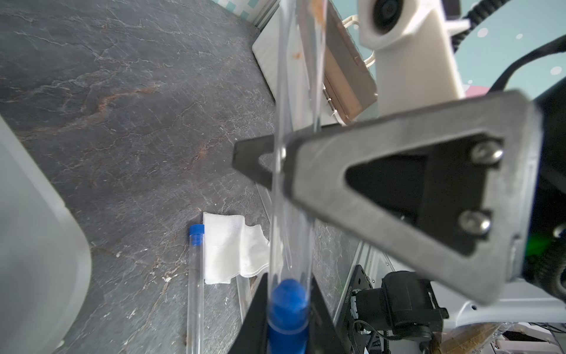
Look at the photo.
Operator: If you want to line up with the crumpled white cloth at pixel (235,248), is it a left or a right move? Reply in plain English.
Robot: From what I can see, left.
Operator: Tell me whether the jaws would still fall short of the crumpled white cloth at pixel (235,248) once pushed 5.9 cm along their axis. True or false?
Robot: true
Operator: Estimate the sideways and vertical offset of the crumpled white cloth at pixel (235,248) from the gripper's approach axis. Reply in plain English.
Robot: Go 6.2 cm to the left and 10.0 cm down.
